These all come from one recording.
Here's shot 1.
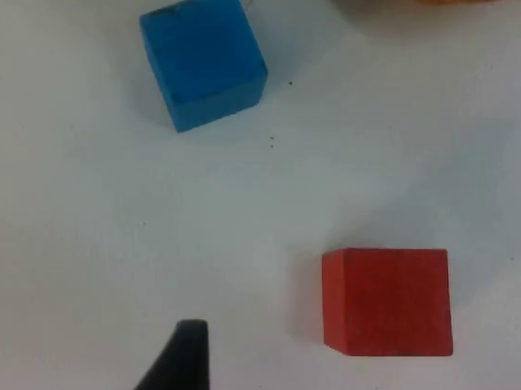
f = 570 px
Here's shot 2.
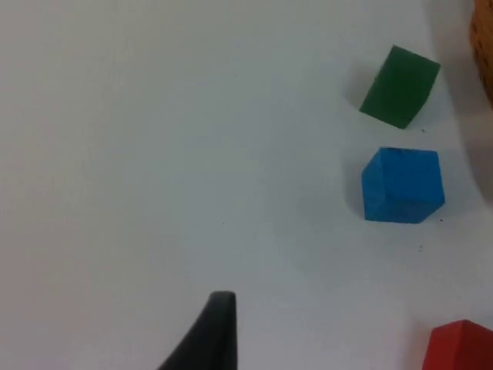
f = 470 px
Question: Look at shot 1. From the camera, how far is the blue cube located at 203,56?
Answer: About 279 mm from the camera.

